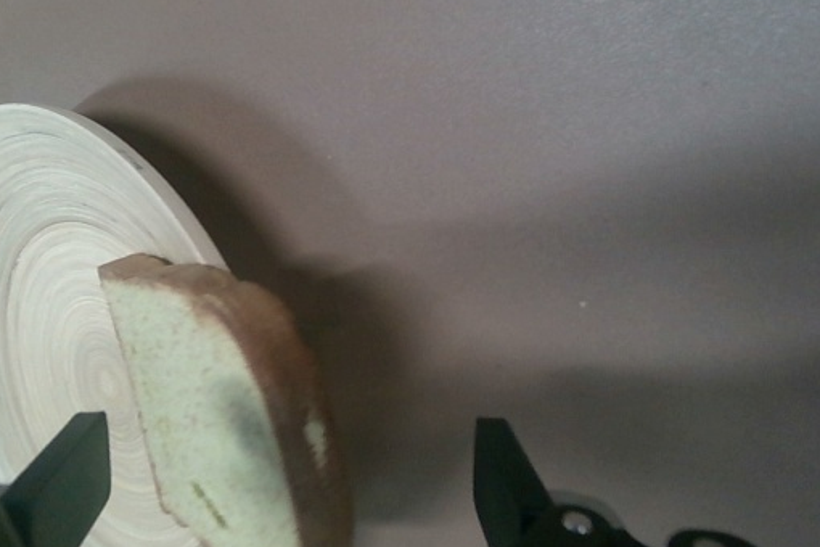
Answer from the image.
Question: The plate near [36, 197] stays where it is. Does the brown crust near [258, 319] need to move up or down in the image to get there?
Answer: Up.

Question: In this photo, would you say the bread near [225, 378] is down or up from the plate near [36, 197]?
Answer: Down.

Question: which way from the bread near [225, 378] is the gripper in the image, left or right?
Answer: Right.

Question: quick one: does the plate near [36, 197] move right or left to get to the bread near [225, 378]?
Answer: Right.

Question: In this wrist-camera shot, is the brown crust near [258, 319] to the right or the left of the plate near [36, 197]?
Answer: Right.

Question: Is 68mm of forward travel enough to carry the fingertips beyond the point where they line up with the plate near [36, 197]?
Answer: No.

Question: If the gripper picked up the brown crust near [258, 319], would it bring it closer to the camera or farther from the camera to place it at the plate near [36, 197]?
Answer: Farther.

